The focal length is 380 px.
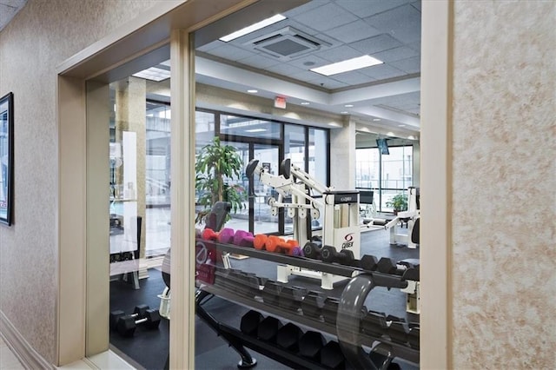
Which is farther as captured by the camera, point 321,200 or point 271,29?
point 321,200

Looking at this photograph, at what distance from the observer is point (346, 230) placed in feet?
16.7

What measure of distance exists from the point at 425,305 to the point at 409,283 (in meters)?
1.31

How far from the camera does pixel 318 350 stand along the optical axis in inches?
92.2

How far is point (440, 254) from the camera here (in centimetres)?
78

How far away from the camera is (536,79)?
2.15 feet

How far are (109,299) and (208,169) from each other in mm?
1135

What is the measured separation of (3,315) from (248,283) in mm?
2260

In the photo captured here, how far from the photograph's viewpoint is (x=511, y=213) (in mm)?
684

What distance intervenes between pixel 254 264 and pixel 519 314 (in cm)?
299

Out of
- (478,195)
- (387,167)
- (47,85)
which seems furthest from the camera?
(387,167)

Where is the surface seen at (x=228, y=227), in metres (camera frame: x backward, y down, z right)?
(-3.58, 0.40, -0.46)

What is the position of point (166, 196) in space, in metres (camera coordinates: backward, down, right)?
(-2.02, 0.06, -0.59)

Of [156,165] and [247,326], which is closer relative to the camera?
[156,165]

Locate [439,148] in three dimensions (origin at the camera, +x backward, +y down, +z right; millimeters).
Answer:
(-778, -75, 326)

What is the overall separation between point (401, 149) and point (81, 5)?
1969mm

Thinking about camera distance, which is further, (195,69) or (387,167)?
(387,167)

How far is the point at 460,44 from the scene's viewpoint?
0.75m

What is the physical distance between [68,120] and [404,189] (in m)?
2.12

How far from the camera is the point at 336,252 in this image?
150 inches

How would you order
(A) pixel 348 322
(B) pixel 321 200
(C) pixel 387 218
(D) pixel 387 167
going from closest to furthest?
(A) pixel 348 322 → (D) pixel 387 167 → (C) pixel 387 218 → (B) pixel 321 200

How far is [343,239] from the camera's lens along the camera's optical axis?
16.5 ft

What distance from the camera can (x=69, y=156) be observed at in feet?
7.95
